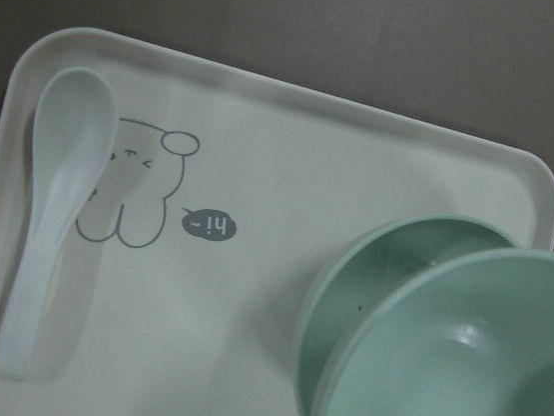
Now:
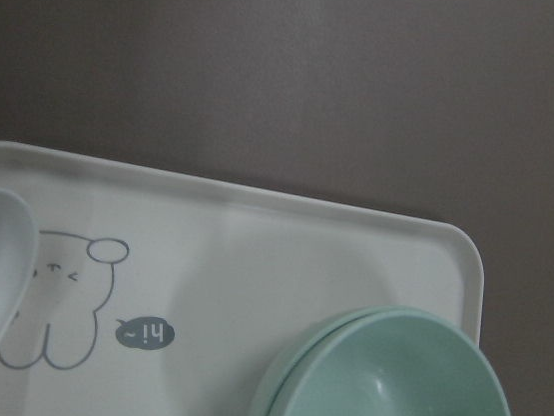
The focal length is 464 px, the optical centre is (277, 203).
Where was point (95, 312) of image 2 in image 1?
[165, 199]
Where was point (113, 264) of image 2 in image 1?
[184, 156]
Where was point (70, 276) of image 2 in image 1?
[144, 163]
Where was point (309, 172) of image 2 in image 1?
[382, 85]
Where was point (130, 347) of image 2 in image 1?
[194, 236]
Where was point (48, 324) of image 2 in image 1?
[122, 205]
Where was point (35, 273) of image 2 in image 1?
[113, 156]
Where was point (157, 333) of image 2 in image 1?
[220, 226]
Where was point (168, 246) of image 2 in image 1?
[236, 145]
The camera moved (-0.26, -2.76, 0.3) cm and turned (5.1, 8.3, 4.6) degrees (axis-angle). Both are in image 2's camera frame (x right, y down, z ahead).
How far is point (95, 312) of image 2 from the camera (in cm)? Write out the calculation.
Same point in image 1: (165, 199)
Lens distortion: small
Without the rotation = (165, 199) rotated by (-5.1, -8.3, -4.6) degrees = (92, 253)
Parallax in y = 253 - 312 = -59 px
Pixels from centre = 253 - 203 = 50 px
Depth = (focal length * move down - pixels from centre * move ahead) / parallax = (464 * (-2.76) - 50 * 0.3) / (-59) = (-1280.64 - 15) / (-59) = -1295.64 / (-59) = 22.0 cm
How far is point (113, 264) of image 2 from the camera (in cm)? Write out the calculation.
Same point in image 1: (184, 156)
Lens distortion: small
Without the rotation = (184, 156) rotated by (-5.1, -8.3, -4.6) degrees = (110, 207)
Parallax in y = 207 - 264 = -57 px
Pixels from centre = 207 - 203 = 4 px
Depth = (focal length * move down - pixels from centre * move ahead) / parallax = (464 * (-2.76) - 4 * 0.3) / (-57) = (-1280.64 - 1.2) / (-57) = -1281.84 / (-57) = 22.5 cm
